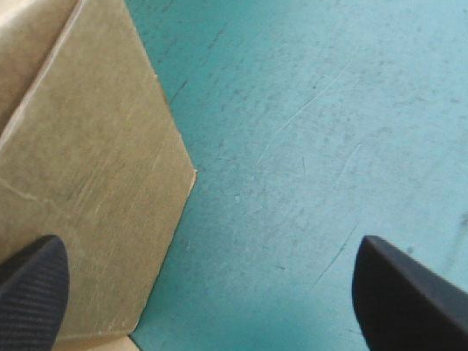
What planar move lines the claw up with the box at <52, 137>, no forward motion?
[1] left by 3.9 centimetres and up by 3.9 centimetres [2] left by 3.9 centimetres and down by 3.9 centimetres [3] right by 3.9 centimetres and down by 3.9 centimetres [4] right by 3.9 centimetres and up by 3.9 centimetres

1

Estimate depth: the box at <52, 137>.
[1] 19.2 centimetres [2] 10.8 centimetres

2

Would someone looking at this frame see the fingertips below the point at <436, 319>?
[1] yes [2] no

2

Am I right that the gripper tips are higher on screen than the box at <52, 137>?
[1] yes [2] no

2

